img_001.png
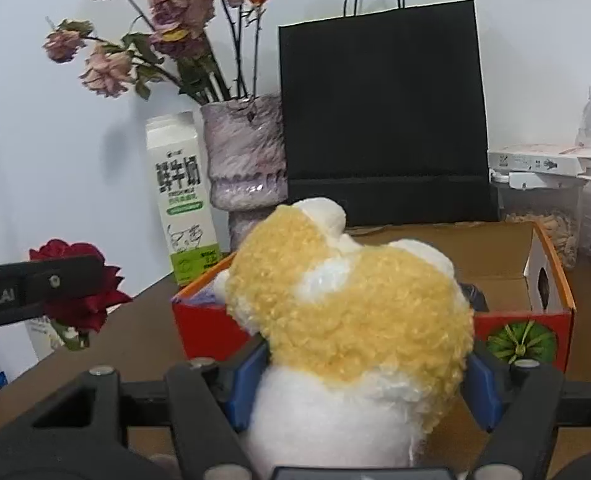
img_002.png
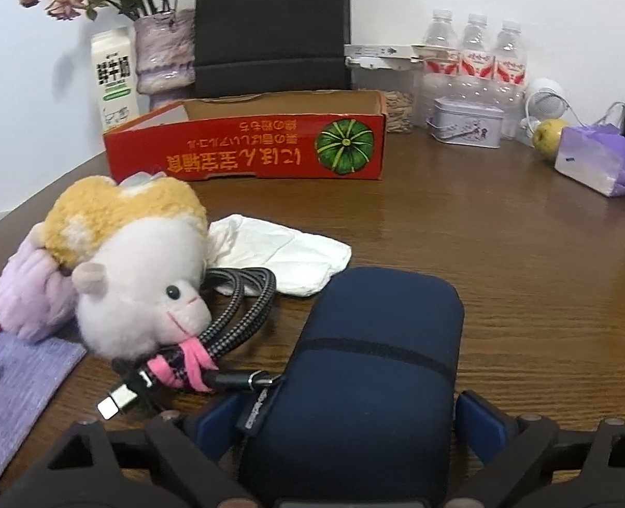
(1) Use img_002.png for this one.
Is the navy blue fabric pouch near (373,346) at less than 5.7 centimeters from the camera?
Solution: nope
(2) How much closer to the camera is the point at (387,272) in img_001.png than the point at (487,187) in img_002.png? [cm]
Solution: 26.7 centimeters
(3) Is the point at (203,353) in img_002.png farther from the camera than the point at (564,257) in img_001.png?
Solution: nope
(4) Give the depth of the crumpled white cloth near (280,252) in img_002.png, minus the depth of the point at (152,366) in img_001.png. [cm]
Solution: -17.9 centimeters
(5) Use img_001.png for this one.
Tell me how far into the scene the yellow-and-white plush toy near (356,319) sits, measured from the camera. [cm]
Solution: 11.4 centimeters
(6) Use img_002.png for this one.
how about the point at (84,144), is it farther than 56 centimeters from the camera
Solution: yep
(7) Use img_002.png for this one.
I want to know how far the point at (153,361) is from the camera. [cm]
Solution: 14.7 centimeters
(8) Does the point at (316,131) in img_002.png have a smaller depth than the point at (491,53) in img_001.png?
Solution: yep
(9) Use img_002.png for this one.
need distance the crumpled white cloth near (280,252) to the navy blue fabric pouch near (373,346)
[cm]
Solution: 13.1 centimeters
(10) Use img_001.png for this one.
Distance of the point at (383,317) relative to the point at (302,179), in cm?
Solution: 48.8 centimeters
